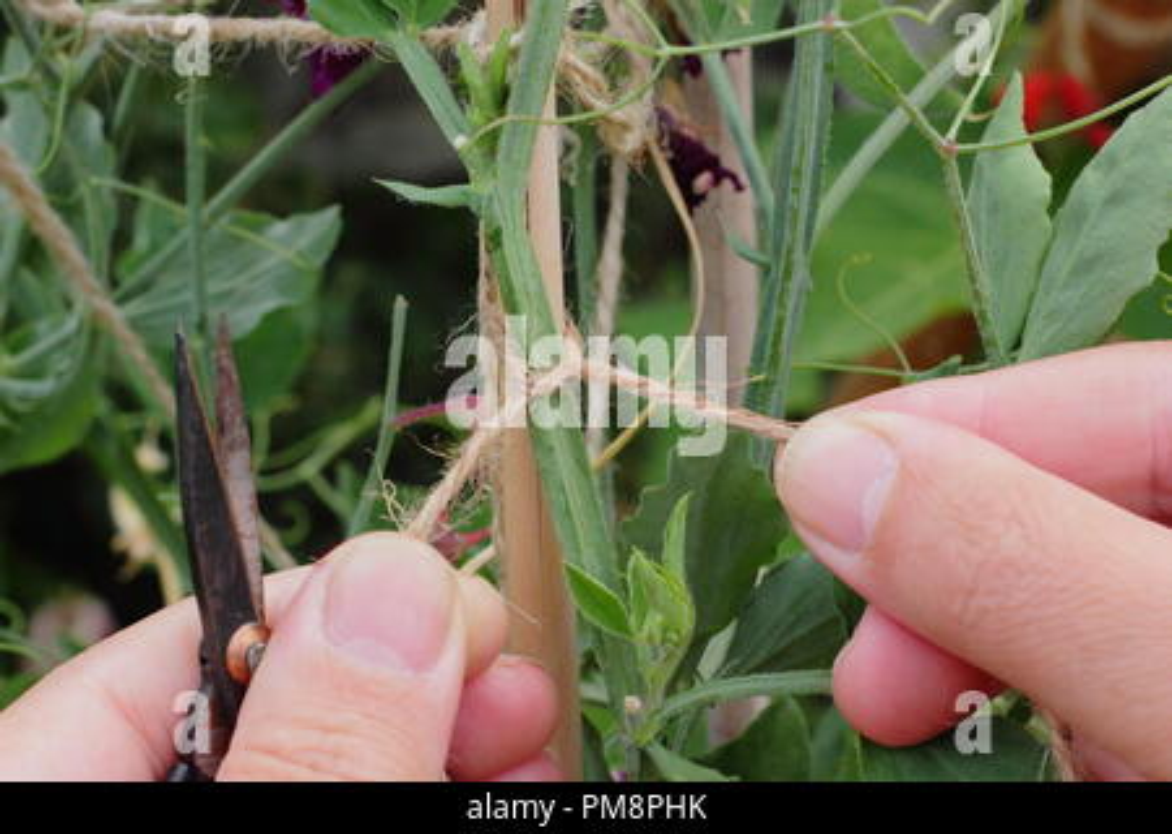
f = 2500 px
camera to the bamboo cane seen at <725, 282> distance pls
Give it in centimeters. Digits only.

36.5

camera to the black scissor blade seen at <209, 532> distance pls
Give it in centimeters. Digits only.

28.9

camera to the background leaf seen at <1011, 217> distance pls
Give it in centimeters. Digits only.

30.9

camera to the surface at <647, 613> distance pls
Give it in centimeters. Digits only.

29.4

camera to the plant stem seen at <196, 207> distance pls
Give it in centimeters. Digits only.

37.0

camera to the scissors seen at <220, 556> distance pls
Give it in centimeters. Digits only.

29.0

